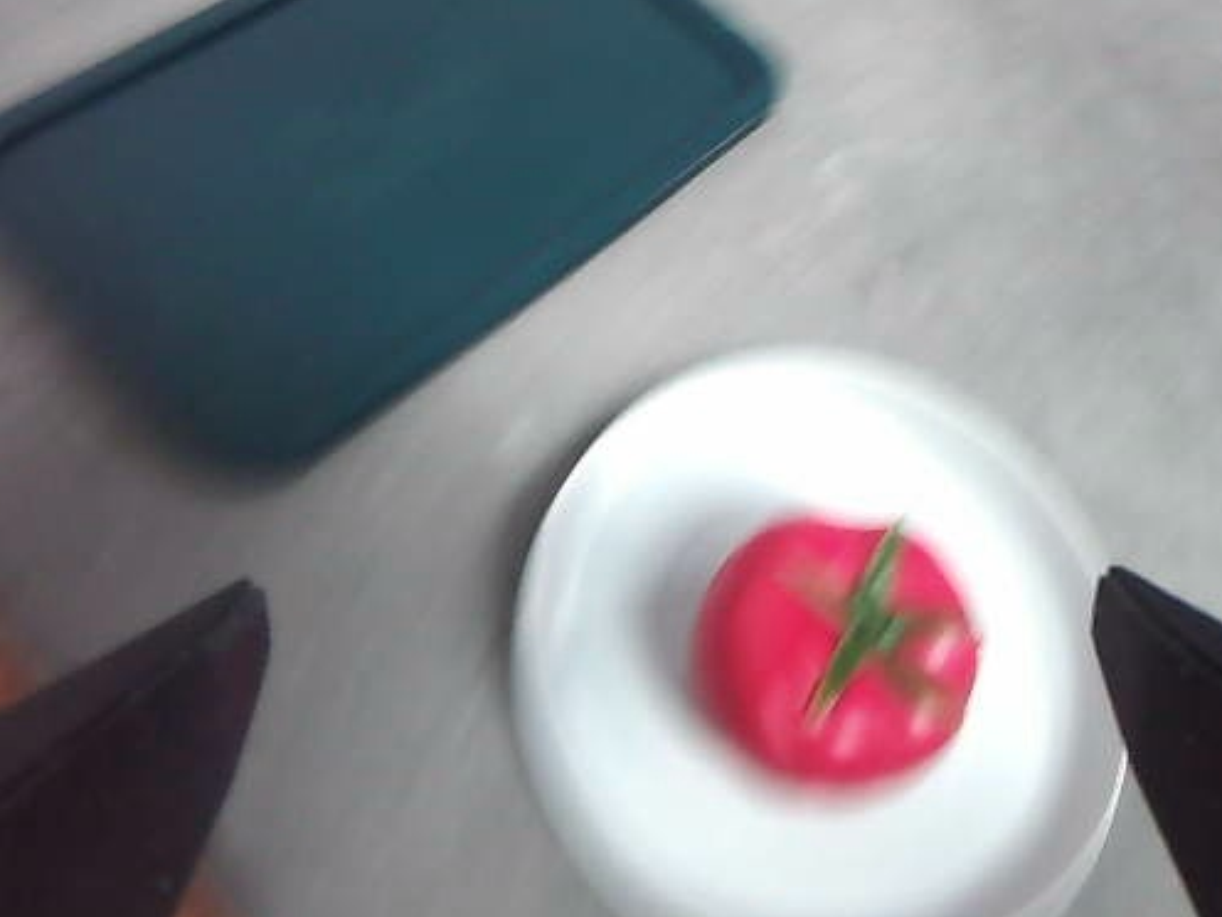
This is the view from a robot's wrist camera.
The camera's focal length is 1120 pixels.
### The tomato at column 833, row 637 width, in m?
~0.075 m

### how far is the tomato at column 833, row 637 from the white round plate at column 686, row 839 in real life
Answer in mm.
~81 mm

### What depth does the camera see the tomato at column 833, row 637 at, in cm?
~28.3 cm

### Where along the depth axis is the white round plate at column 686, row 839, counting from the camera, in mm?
~315 mm

